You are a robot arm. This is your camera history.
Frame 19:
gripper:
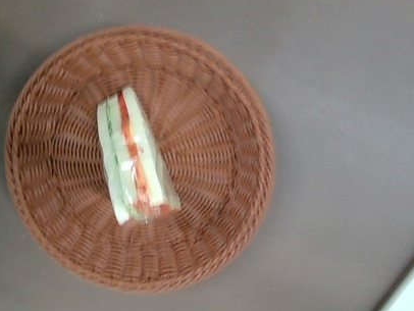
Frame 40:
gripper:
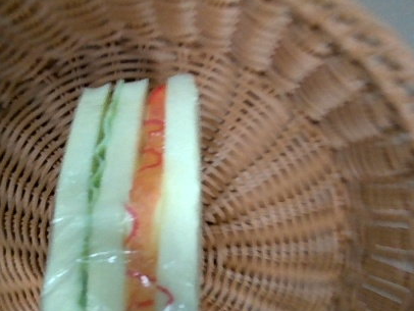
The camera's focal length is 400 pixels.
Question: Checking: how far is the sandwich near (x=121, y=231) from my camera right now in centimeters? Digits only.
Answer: 12.8

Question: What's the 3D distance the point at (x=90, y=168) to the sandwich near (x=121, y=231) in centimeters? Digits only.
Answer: 2.8

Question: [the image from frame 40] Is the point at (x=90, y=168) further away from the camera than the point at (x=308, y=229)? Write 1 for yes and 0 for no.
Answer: 0

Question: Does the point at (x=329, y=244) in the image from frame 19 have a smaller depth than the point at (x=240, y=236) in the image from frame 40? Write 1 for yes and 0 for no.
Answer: 0

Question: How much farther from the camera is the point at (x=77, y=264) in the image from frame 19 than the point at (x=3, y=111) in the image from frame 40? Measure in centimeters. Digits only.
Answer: 24.8

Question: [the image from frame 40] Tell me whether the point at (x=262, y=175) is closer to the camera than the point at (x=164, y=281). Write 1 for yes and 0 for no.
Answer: 0

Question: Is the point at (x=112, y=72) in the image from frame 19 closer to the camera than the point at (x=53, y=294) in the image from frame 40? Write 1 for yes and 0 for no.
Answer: 0

